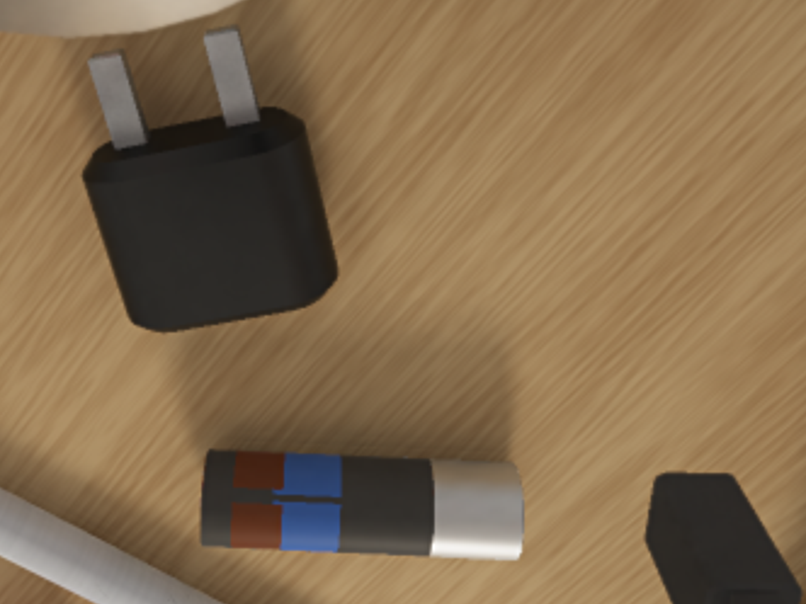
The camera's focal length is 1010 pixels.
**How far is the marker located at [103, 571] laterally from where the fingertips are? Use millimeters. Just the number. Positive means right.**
-48

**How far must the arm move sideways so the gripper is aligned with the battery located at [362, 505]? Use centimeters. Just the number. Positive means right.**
+1.1

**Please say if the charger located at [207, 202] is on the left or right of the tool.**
left

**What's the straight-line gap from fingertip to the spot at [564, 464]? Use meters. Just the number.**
0.124

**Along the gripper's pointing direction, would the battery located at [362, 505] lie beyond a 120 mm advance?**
Nope

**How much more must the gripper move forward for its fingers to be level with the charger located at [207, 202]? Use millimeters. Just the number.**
67

